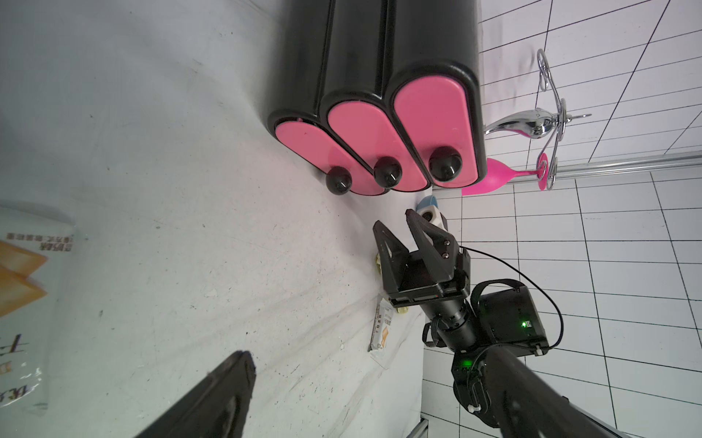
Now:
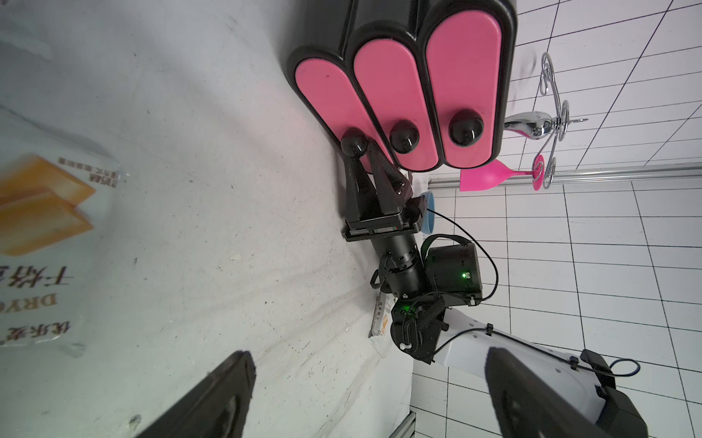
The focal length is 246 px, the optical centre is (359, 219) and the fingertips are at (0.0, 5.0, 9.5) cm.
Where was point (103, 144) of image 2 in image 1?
[60, 208]
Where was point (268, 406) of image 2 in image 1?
[254, 434]
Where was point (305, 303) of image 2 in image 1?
[292, 327]
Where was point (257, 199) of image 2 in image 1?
[232, 232]
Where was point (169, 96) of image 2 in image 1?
[130, 150]
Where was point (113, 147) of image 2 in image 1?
[71, 209]
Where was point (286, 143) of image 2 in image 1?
[263, 174]
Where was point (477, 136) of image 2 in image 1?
[457, 170]
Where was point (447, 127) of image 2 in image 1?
[427, 161]
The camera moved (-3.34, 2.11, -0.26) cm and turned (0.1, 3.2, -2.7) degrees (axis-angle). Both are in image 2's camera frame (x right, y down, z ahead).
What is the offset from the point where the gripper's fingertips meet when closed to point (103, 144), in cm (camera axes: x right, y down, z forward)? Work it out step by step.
Match in image 1: (60, 208)
Lens distortion: small
Corrected for the turn = (60, 208) rotated by (-0.1, -3.2, 2.7) degrees = (24, 192)
Shift in x = 24 - 103 = -79 px
Pixels from centre = 24 - 359 = -335 px
Depth = (focal length × move right - pixels from centre × move ahead) / shift = (246 × (-3.34) - (-335) × (-0.26)) / (-79) = (-821.64 - 87.1) / (-79) = -908.74 / (-79) = 11.5 cm
Right of the camera ≈ -12.0 cm
Down from the camera ≈ -3.3 cm
Offset = (right, down, depth) - fingertips = (-12.0, -3.3, 11.5) - (0.0, 5.0, 9.5) = (-12.0, -8.3, 2.0) cm
If I closed now, would that point be between the fingertips? no
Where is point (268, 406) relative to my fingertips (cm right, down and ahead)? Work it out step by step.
Match in image 1: (254, 434)
Lens distortion: small
Corrected for the turn = (254, 434) rotated by (-0.1, -3.2, 2.7) degrees = (227, 435)
Shift in x = 227 - 268 = -41 px
Pixels from centre = 227 - 359 = -132 px
Depth = (focal length × move right - pixels from centre × move ahead) / shift = (246 × (-3.34) - (-132) × (-0.26)) / (-41) = (-821.64 - 34.32) / (-41) = -855.96 / (-41) = 20.9 cm
Right of the camera ≈ -7.8 cm
Down from the camera ≈ 14.9 cm
Offset = (right, down, depth) - fingertips = (-7.8, 14.9, 20.9) - (0.0, 5.0, 9.5) = (-7.8, 9.9, 11.4) cm
If I closed now, would that point be between the fingertips? no
